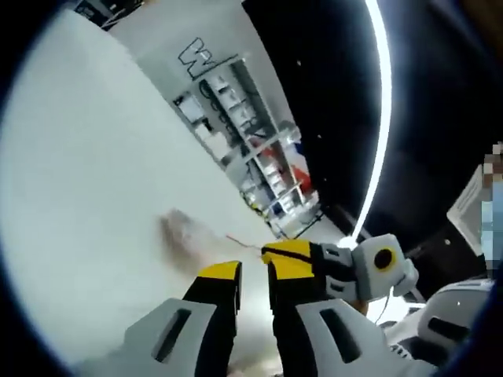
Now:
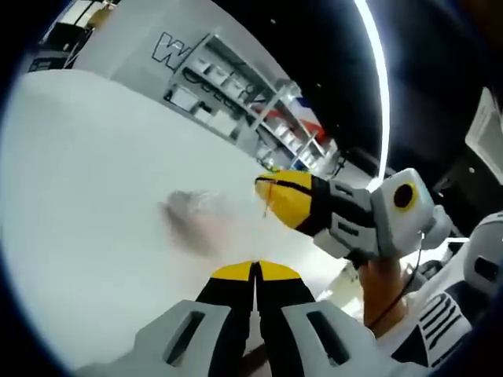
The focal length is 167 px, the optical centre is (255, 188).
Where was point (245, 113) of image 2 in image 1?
[242, 143]
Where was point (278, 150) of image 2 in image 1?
[261, 187]
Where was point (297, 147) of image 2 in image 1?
[280, 190]
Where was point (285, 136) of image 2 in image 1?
[272, 176]
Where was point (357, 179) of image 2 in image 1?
[331, 235]
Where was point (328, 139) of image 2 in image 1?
[312, 190]
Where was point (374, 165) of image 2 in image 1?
[350, 224]
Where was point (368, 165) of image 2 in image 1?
[344, 223]
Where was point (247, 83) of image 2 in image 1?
[254, 115]
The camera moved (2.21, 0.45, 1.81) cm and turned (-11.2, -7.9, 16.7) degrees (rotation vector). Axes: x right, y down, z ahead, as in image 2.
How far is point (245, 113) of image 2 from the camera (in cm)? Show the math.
Match in image 1: (242, 143)
Lens distortion: too large to triangulate
Depth ≈ 294.4 cm
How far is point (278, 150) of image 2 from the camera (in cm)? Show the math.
Match in image 1: (261, 187)
Lens distortion: small
Without the rotation = (261, 187) rotated by (11.2, 7.9, -16.7) degrees = (279, 149)
Parallax in x = 279 - 278 = 1 px, too small to triangulate
Depth ≈ 371.9 cm
